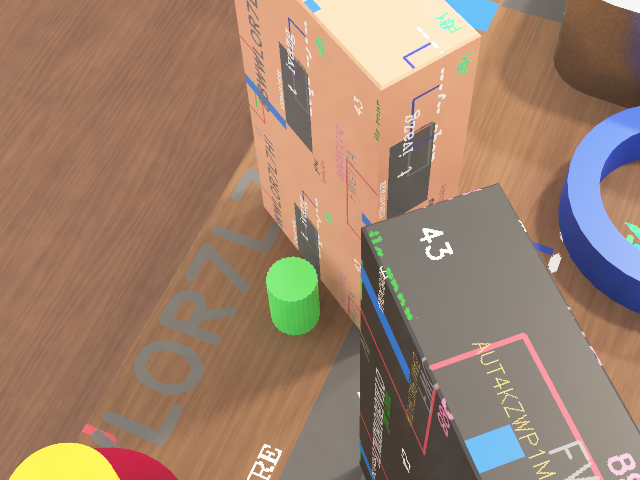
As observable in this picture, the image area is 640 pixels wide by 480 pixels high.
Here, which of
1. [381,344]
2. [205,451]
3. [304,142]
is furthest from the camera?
[205,451]

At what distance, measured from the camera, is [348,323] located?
0.436 m

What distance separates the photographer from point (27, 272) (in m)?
1.292

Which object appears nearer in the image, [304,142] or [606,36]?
[304,142]

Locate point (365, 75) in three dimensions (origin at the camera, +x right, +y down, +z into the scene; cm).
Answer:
(1.3, -4.8, 28.9)

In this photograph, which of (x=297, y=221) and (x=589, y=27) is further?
(x=589, y=27)

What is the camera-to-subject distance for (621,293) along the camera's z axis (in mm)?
430

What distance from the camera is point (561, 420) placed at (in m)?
0.220

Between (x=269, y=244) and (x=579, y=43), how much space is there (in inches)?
7.05

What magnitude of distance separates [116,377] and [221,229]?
0.085 m

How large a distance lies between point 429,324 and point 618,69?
0.948 feet

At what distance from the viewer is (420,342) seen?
232 millimetres

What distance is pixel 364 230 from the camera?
0.817ft

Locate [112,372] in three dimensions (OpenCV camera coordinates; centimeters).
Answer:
(-25.4, 16.3, 121.2)

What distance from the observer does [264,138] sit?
411 mm

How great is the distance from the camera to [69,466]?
0.259 m

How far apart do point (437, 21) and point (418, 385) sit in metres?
0.116

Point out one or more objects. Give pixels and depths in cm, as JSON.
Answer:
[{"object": "box", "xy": [354, 118], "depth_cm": 31.4}]
